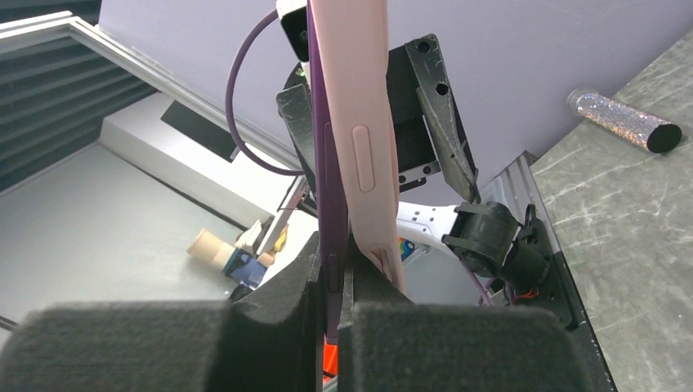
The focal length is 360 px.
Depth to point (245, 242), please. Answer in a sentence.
In camera coordinates, point (245, 242) has a depth of 3.09 m.
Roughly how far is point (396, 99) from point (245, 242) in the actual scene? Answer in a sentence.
In the real scene, point (396, 99) and point (245, 242) are separated by 3.04 m, point to point.
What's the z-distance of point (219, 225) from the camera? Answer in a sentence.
The distance from the camera to point (219, 225) is 3.28 m.
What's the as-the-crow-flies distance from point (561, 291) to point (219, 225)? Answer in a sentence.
Point (561, 291) and point (219, 225) are 3.21 m apart.
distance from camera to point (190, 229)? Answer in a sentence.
Point (190, 229) lies at roughly 3.12 m from the camera.
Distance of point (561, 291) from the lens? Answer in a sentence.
Point (561, 291) has a depth from the camera of 0.45 m.
